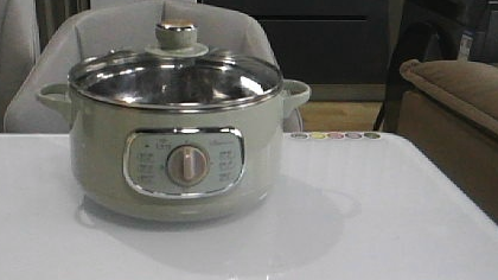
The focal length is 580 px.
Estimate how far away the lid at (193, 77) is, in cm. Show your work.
True span ≈ 23.5 cm
Edges: (71, 71), (281, 82)
Span in the image = sqrt((281 - 71)^2 + (82 - 71)^2) = 210 px
Depth = focal length * true span / span in the image = 580 * 23.5 / 210 = 64.9 cm
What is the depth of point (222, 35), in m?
1.00
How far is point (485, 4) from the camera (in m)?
1.69
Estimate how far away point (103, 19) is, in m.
1.01
